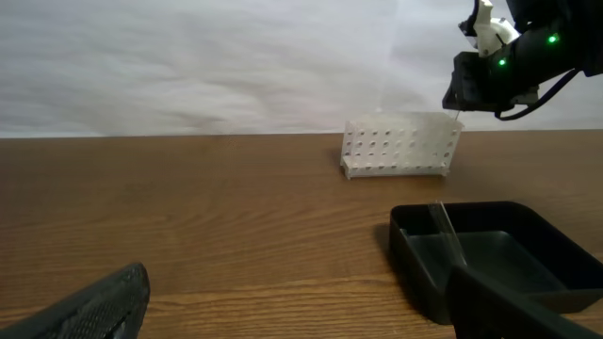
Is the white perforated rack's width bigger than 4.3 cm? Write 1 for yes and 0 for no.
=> 1
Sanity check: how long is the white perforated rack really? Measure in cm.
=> about 18.7 cm
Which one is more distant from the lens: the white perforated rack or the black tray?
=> the white perforated rack
